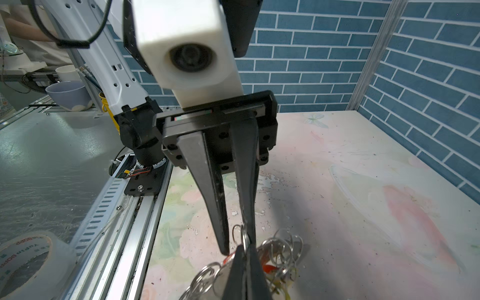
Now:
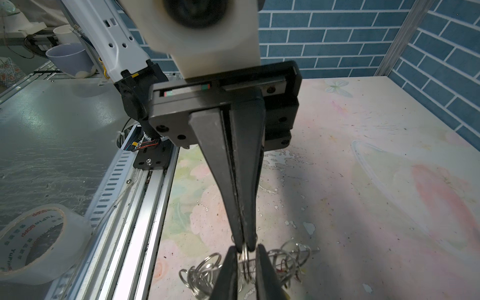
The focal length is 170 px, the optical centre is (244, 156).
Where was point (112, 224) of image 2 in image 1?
[99, 251]
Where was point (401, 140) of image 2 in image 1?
[372, 164]
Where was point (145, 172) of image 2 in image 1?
[136, 198]
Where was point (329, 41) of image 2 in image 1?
[304, 82]
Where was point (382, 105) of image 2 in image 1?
[354, 134]
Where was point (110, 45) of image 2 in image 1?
[115, 85]
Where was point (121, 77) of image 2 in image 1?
[121, 111]
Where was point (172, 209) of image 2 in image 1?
[161, 234]
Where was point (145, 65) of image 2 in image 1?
[144, 101]
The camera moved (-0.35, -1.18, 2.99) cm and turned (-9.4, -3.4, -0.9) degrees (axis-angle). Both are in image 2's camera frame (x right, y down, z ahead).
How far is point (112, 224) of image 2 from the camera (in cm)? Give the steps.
In image 1: (99, 251)
Lens distortion: small, but non-square pixels can throw off triangulation
Depth by eye ≈ 28.8 cm
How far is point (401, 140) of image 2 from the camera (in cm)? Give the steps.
In image 1: (372, 164)
Lens distortion: small
Without the rotation = (372, 164) rotated by (9.4, 3.4, 0.9) degrees = (389, 138)
Shift in x = 389 - 401 = -12 px
Pixels from centre = 389 - 244 = 145 px
Depth = (focal length × move right - pixels from centre × move ahead) / shift = (170 × (-0.35) - 145 × 2.99) / (-12) = (-59.5 - 433.55) / (-12) = -493.05 / (-12) = 41.1 cm
